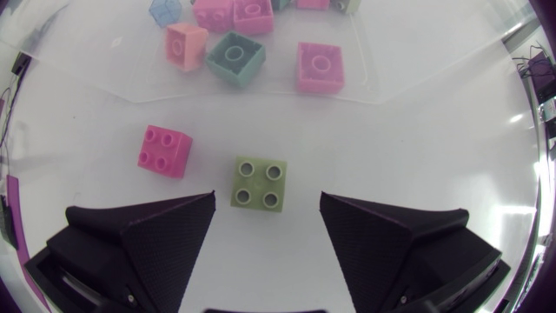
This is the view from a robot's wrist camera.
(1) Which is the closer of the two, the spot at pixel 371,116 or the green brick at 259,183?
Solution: green brick at 259,183
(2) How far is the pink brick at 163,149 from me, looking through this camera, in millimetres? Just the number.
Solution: 119
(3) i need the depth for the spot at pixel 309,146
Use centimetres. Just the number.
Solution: 13.8
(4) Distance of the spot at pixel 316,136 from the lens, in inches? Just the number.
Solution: 5.5
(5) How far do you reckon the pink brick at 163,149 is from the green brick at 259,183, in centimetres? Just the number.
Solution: 6.8
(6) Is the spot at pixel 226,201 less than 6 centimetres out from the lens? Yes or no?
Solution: No.
